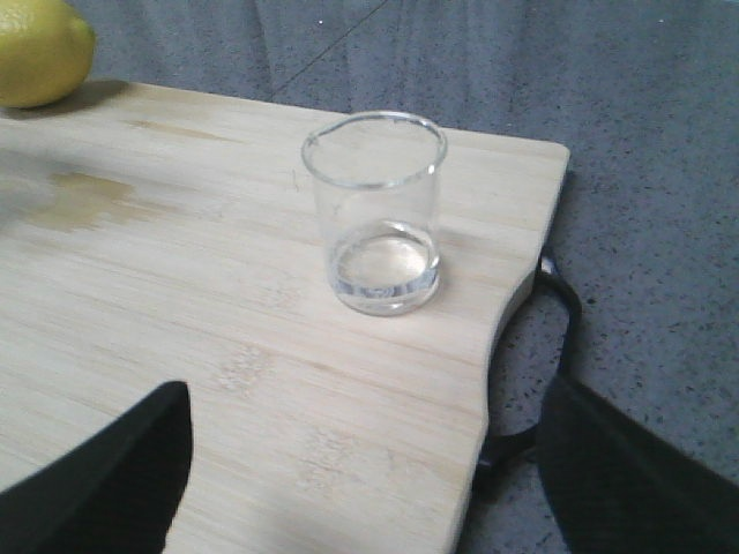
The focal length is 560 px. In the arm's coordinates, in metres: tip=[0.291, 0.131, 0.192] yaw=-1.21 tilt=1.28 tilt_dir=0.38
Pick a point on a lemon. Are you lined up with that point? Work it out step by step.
Lemon: pixel (47, 43)
Where the gripper would land if it went straight down: (394, 543)
Error right in the image ≈ -0.185 m
Error up in the image ≈ 0.272 m
Image right, in the arm's axes = (cos(yaw), sin(yaw)) = (cos(-1.21), sin(-1.21)) = (0.353, -0.936)
Image up, in the arm's axes = (-sin(yaw), cos(yaw)) = (0.936, 0.353)
Move = error right · image right + error up · image up = -0.185 · (0.353, -0.936) + 0.272 · (0.936, 0.353) = (0.189, 0.269) m
New position = tip + move = (0.291, 0.131) + (0.189, 0.269) = (0.480, 0.400) m
Length of the move = √(0.189² + 0.269²) = 0.329 m
Lined up (within 0.02 m)? 0.329 ≥ 0.02, so no
